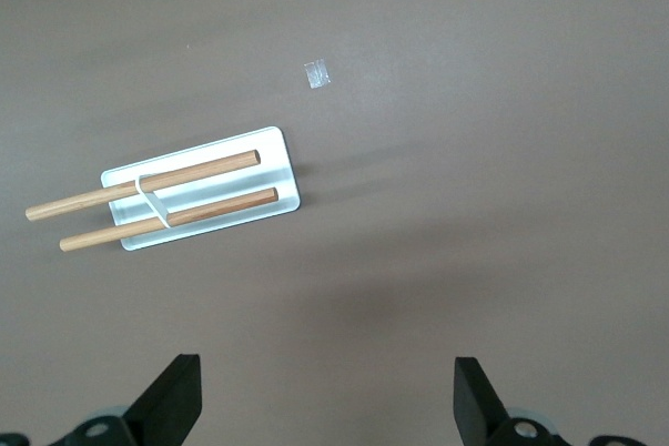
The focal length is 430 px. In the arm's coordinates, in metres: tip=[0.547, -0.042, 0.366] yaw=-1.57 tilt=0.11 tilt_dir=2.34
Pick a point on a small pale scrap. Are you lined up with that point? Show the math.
Small pale scrap: at (316, 72)
Going straight down, the gripper lands at: (371, 204)
Error right in the image ≈ -0.063 m
Error up in the image ≈ 0.159 m
Image right, in the arm's axes = (cos(yaw), sin(yaw)) = (cos(-1.57), sin(-1.57)) = (0.001, -1.000)
Image up, in the arm's axes = (-sin(yaw), cos(yaw)) = (1.000, 0.001)
Move = error right × image right + error up × image up = -0.063 × (0.001, -1.000) + 0.159 × (1.000, 0.001) = (0.159, 0.063) m
New position = tip + move = (0.547, -0.042) + (0.159, 0.063) = (0.706, 0.021) m
Length of the move = √(0.159² + 0.063²) = 0.171 m
Lined up (within 0.02 m)? 0.171 ≥ 0.02, so no
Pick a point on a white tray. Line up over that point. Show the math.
White tray: at (275, 172)
Going straight down, the gripper lands at: (371, 204)
Error right in the image ≈ -0.115 m
Error up in the image ≈ 0.041 m
Image right, in the arm's axes = (cos(yaw), sin(yaw)) = (cos(-1.57), sin(-1.57)) = (0.001, -1.000)
Image up, in the arm's axes = (-sin(yaw), cos(yaw)) = (1.000, 0.001)
Move = error right × image right + error up × image up = -0.115 × (0.001, -1.000) + 0.041 × (1.000, 0.001) = (0.041, 0.115) m
New position = tip + move = (0.547, -0.042) + (0.041, 0.115) = (0.588, 0.073) m
Length of the move = √(0.041² + 0.115²) = 0.122 m
Lined up before moving (within 0.02 m)? 0.122 ≥ 0.02, so no
